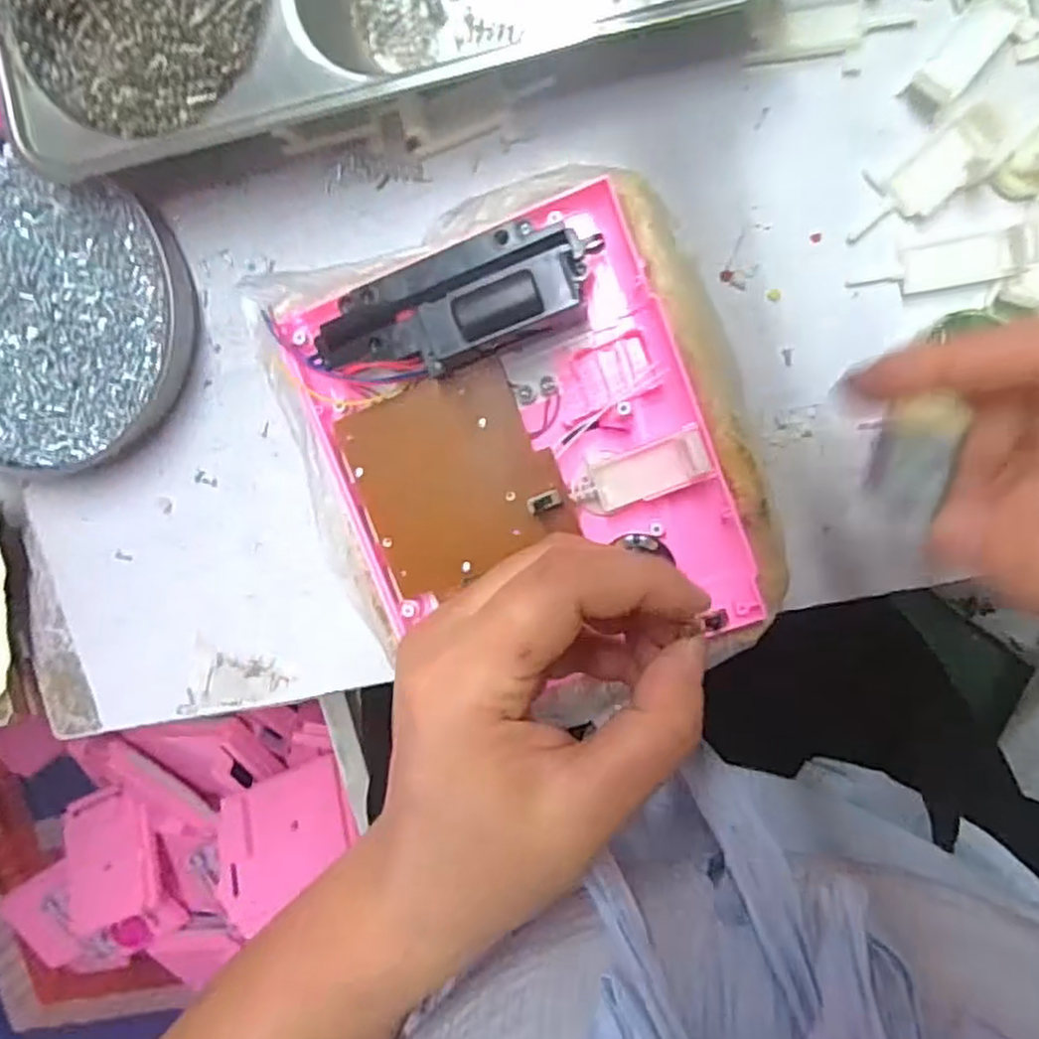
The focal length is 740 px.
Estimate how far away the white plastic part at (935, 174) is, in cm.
26.6
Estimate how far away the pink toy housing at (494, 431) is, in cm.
25.8
